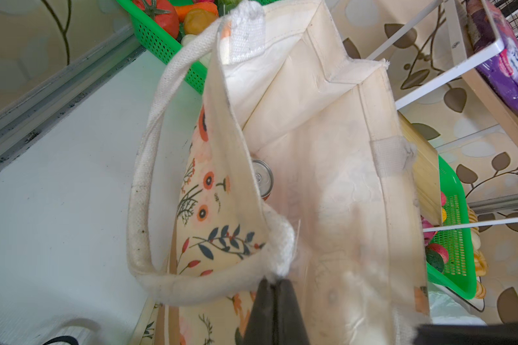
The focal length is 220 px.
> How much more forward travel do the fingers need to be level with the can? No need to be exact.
Along where the gripper points, the separation between its tips and the can is 21 cm.
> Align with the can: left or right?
Relative to the end effector, the can falls on the left.
